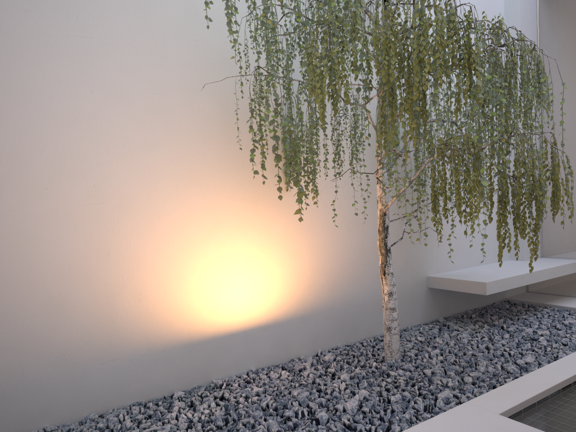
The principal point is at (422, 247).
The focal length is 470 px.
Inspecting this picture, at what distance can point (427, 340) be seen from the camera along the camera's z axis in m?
3.63

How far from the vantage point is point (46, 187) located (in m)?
2.43

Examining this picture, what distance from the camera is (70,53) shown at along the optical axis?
2.47m

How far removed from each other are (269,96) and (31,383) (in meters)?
1.99

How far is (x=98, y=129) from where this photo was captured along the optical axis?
256 cm

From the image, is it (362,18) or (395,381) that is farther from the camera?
(395,381)

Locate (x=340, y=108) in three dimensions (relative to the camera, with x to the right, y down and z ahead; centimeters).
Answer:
(-62, -104, 355)

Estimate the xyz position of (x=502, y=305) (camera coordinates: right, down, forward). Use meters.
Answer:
(0.81, 0.57, 4.65)

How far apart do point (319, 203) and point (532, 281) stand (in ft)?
6.33

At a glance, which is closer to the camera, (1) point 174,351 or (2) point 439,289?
(1) point 174,351

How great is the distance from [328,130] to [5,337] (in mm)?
2199

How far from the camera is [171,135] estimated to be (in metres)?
2.80

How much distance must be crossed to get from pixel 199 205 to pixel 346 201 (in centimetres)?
106

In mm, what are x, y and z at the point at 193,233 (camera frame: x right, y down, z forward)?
(-1400, -88, 2902)

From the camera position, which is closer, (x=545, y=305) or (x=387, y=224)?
(x=387, y=224)

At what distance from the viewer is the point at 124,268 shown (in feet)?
8.76

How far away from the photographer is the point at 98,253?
102 inches

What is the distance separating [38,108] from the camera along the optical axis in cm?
239

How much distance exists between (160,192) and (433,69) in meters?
1.75

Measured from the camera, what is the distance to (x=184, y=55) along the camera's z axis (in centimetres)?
283

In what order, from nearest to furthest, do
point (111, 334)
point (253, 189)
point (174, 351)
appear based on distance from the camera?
point (111, 334) < point (174, 351) < point (253, 189)

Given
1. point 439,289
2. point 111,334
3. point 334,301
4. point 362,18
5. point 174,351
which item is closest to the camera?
point 362,18

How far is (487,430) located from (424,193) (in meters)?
2.42
